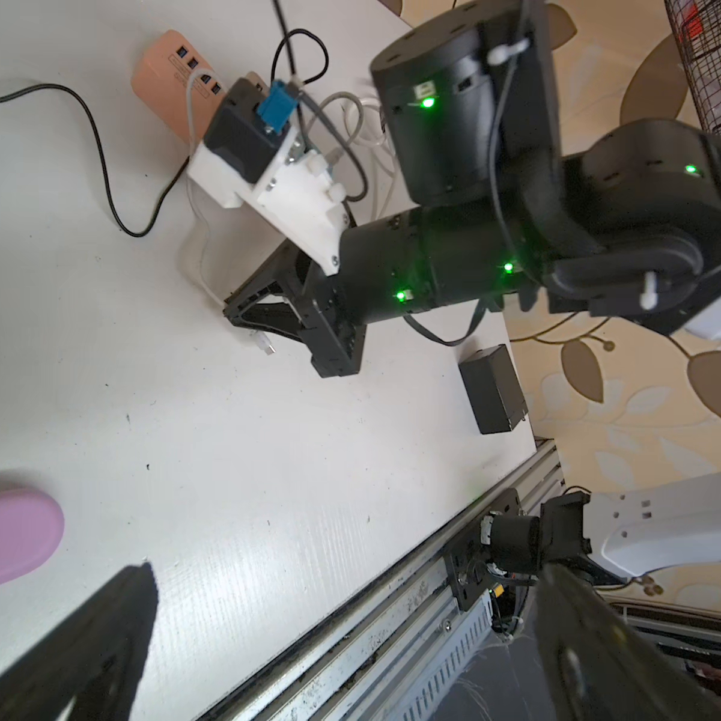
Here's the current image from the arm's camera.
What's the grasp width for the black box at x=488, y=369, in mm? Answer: 73 millimeters
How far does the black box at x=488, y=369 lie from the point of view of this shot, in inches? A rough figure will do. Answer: 21 inches
